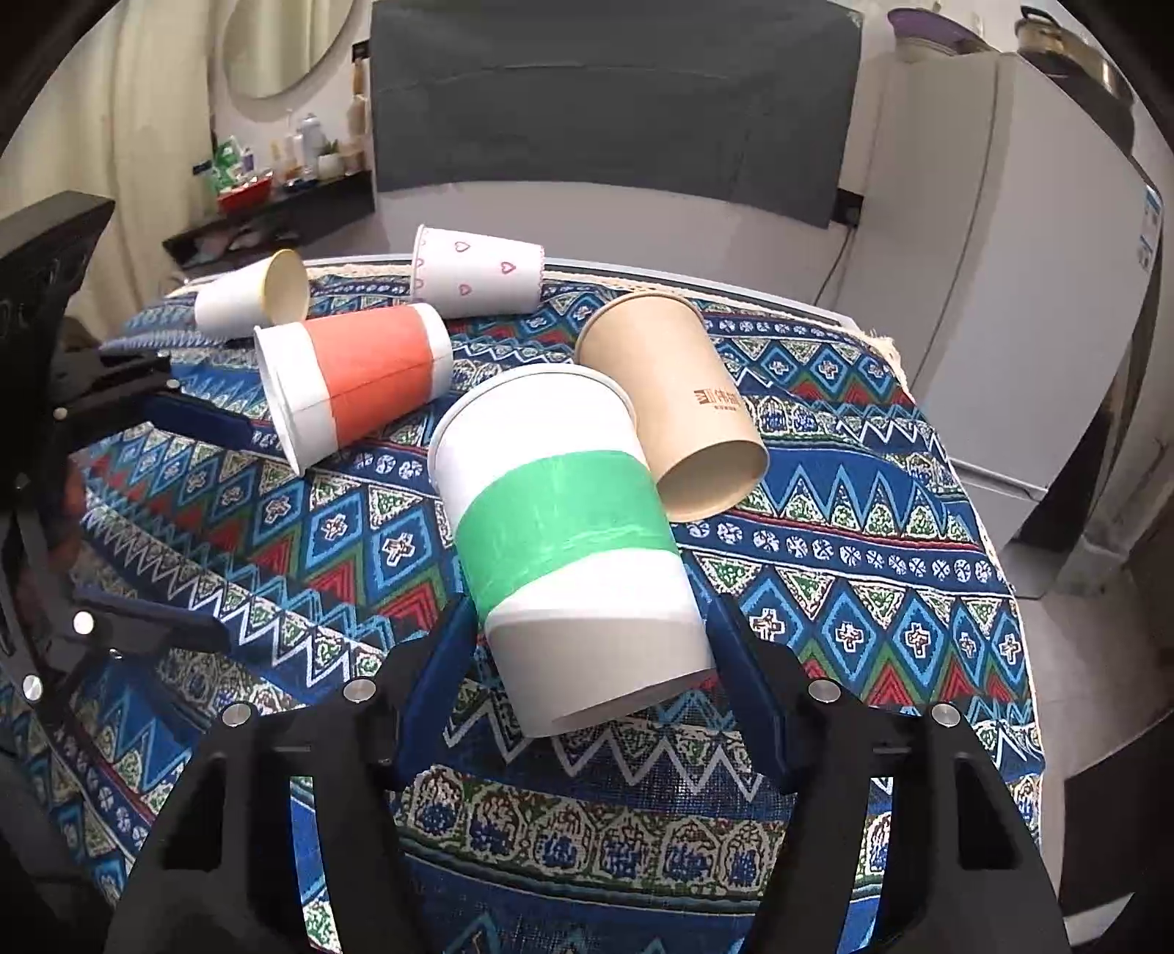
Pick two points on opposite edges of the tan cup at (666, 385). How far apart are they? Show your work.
Real size ≈ 10.2 cm
Endpoints: (615, 299), (736, 503)
Apparent size = sqrt((736 - 615)^2 + (503 - 299)^2) = 237 px
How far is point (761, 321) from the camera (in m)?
0.308
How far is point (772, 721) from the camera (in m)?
0.069
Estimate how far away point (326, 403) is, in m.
0.164
